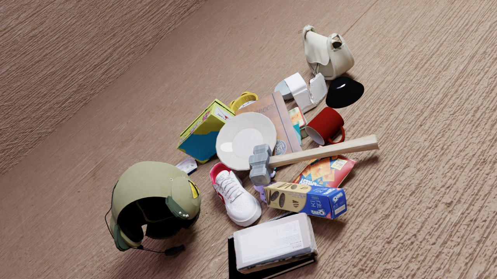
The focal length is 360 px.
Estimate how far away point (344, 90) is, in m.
1.08
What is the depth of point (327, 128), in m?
0.96
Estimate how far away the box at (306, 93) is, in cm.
114.7
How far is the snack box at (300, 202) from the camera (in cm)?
83.3
